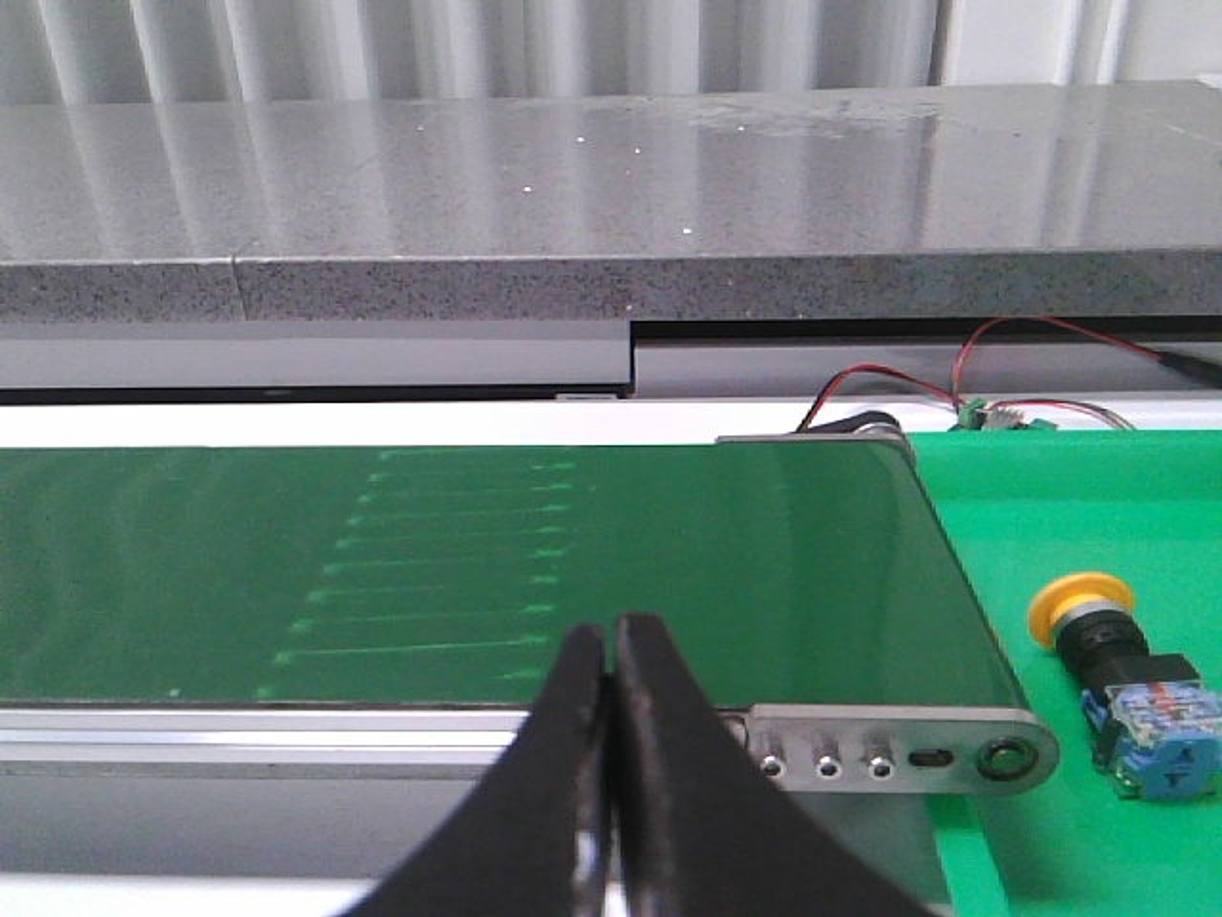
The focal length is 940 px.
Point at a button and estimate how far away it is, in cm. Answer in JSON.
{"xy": [1119, 677], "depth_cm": 31.6}
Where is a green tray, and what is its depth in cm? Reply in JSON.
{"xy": [1068, 499], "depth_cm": 45.4}
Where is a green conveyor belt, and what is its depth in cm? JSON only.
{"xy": [571, 553], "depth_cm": 32.2}
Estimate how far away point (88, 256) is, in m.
0.549
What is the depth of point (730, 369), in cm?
57.2
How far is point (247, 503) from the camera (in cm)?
35.6
